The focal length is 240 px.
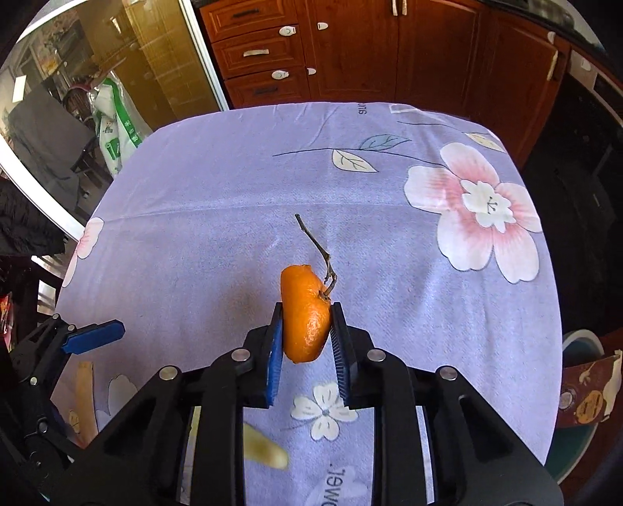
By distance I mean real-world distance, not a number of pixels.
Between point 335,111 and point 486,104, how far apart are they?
3.212 feet

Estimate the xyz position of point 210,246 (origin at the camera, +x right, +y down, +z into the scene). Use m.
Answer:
(-0.084, -0.004, 0.193)

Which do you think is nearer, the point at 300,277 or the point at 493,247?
the point at 300,277

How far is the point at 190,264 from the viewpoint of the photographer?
0.187 meters

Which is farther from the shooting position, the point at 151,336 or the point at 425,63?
the point at 425,63

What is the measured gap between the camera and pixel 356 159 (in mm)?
219

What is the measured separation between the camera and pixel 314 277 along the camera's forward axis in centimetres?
11.7

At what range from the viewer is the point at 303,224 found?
19.1 cm

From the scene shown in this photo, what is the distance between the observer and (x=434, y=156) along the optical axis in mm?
211

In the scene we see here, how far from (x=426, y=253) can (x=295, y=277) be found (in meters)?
0.107

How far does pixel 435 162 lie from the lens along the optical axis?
0.208 meters

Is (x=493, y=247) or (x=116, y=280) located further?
(x=116, y=280)

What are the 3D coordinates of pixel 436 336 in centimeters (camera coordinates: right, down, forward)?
(8.5, 5.7, 13.5)

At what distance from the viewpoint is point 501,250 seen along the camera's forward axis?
0.508 feet

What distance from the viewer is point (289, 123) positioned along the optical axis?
0.871 feet

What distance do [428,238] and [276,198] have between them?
0.133m

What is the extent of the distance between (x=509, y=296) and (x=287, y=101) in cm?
119.6

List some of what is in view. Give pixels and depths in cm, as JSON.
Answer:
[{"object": "orange peel", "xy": [306, 319], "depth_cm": 10.2}]
